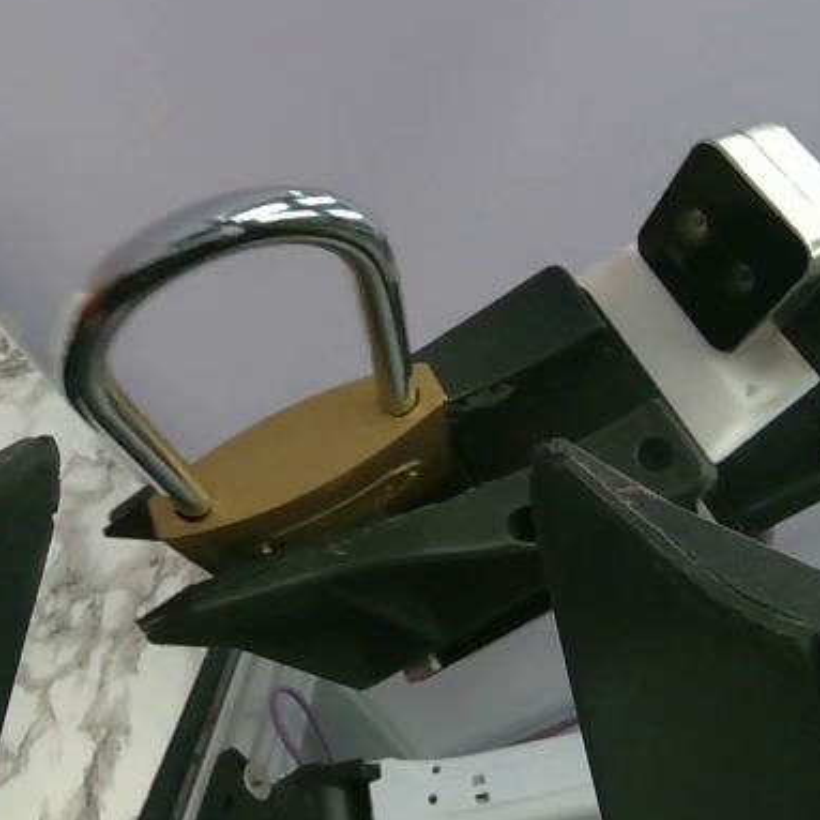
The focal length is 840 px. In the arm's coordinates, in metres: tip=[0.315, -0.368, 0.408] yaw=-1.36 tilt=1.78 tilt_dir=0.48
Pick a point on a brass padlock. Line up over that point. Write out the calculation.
Brass padlock: at (352, 452)
Spot straight below the gripper: (291, 460)
Offset right in the picture ≈ 0.006 m
Offset up in the picture ≈ 0.001 m
Picture right, in the arm's axes = (cos(yaw), sin(yaw)) = (cos(-1.36), sin(-1.36)) = (0.209, -0.978)
Picture up, in the arm's axes = (-sin(yaw), cos(yaw)) = (0.978, 0.209)
Move = offset right * picture right + offset up * picture up = 0.006 * (0.209, -0.978) + 0.001 * (0.978, 0.209) = (0.002, -0.006) m
Target = tip + move = (0.315, -0.368) + (0.002, -0.006) = (0.317, -0.374) m
Distance to move = sqrt(0.002^2 + (-0.006)^2) = 0.006 m
Already lined up (within 0.02 m)? 0.006 < 0.02, so yes
